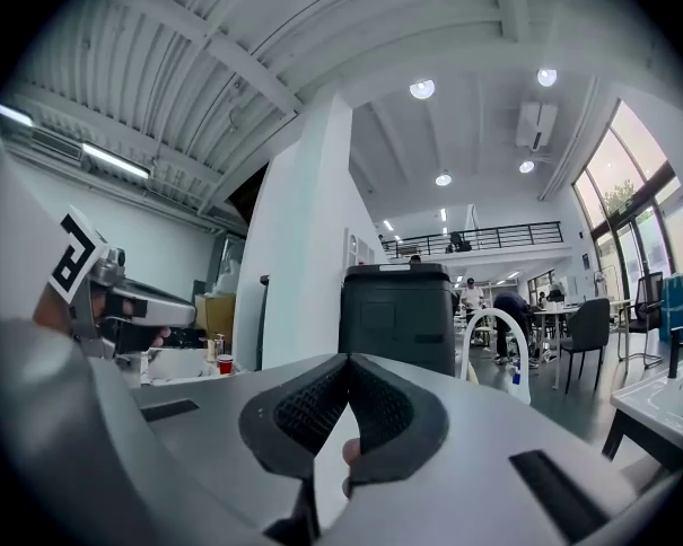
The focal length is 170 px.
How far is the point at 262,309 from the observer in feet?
4.152

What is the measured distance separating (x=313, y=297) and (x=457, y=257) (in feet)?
20.444

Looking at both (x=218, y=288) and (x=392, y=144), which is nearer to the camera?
(x=218, y=288)

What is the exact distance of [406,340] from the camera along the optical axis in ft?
2.222

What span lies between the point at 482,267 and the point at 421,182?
3.975 metres

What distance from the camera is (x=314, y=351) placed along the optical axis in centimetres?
59.8

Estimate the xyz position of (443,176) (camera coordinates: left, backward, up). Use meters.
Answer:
(-3.450, -4.836, 3.325)

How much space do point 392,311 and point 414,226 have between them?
22.912ft

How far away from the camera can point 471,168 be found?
4598 mm

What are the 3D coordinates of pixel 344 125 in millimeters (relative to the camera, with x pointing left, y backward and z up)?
(-14, -958, 1012)

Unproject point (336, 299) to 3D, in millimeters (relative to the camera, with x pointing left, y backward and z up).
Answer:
(21, -758, -119)

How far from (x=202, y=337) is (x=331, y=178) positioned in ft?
5.028

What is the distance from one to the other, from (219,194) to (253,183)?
693 mm

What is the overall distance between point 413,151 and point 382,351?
6270mm

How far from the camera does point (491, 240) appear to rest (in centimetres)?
502.5

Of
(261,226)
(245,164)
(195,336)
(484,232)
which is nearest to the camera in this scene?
(195,336)

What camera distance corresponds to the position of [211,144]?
1617 millimetres

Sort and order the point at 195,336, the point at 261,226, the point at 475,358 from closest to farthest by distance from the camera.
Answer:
the point at 195,336
the point at 261,226
the point at 475,358

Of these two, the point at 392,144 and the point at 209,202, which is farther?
the point at 392,144

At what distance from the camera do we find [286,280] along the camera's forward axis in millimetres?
641

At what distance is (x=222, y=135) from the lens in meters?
1.516

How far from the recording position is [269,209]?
1.566 metres

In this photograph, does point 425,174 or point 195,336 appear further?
point 425,174
